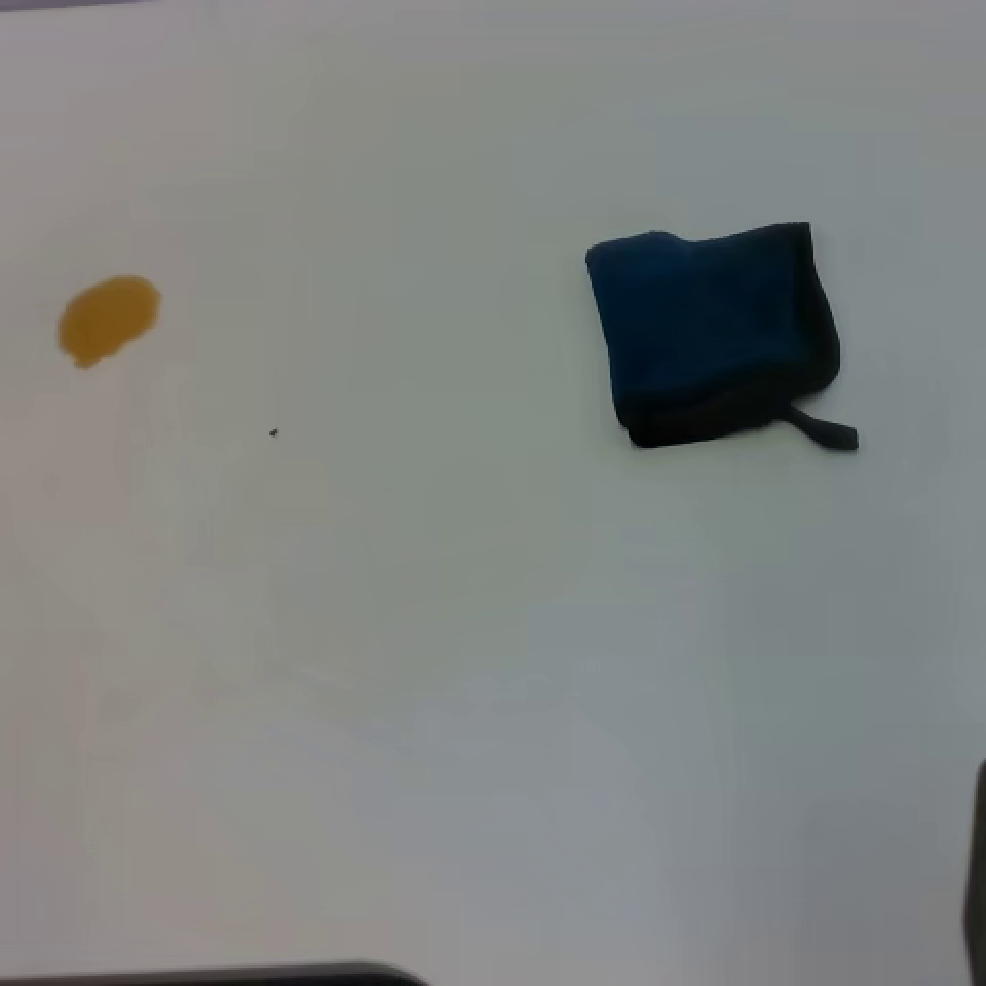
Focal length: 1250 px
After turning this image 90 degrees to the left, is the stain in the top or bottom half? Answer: bottom
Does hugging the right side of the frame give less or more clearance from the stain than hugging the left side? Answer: more
